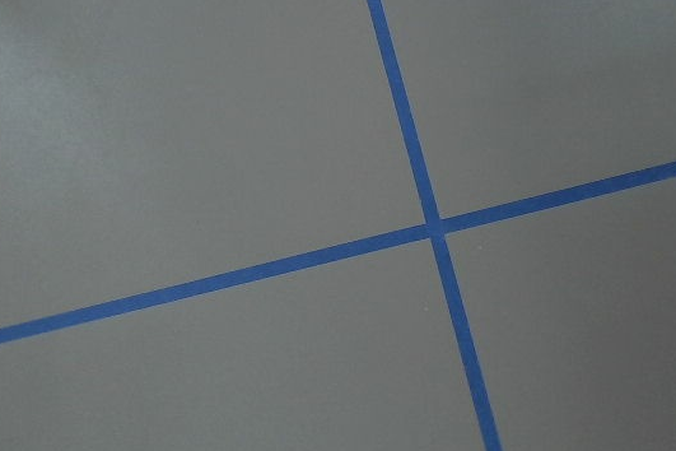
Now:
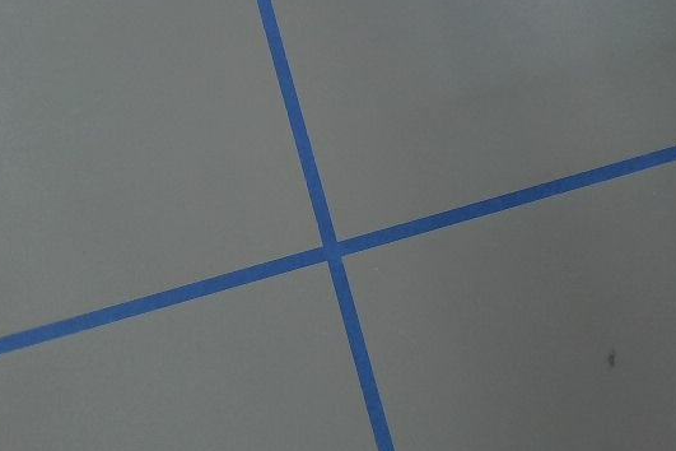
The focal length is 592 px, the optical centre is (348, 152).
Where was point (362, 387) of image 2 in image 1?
[464, 365]
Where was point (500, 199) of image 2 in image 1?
[612, 180]
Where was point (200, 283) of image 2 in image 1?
[305, 255]
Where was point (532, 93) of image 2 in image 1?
[647, 71]
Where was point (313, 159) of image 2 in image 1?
[417, 137]
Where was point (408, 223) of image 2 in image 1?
[513, 203]
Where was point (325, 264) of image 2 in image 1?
[427, 241]
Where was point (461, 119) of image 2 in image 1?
[570, 97]
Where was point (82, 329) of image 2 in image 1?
[195, 294]
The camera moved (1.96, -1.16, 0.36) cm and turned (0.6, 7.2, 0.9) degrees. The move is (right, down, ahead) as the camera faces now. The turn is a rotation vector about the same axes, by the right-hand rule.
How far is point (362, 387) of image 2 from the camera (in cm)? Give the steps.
In image 1: (464, 365)
Lens distortion: small
Without the rotation = (464, 365) rotated by (-0.6, -7.2, -0.9) degrees = (392, 367)
Shift in x = 392 - 362 = 30 px
Pixels from centre = 392 - 348 = 44 px
Depth = (focal length * move right - pixels from centre * move ahead) / shift = (592 * 1.96 - 44 * 0.36) / 30 = (1160.32 - 15.84) / 30 = 1144.48 / 30 = 38.1 cm
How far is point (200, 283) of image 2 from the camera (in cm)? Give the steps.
In image 1: (305, 255)
Lens distortion: small
Without the rotation = (305, 255) rotated by (-0.6, -7.2, -0.9) degrees = (231, 264)
Shift in x = 231 - 200 = 31 px
Pixels from centre = 231 - 348 = -117 px
Depth = (focal length * move right - pixels from centre * move ahead) / shift = (592 * 1.96 - (-117) * 0.36) / 31 = (1160.32 - (-42.12)) / 31 = 1202.44 / 31 = 38.8 cm
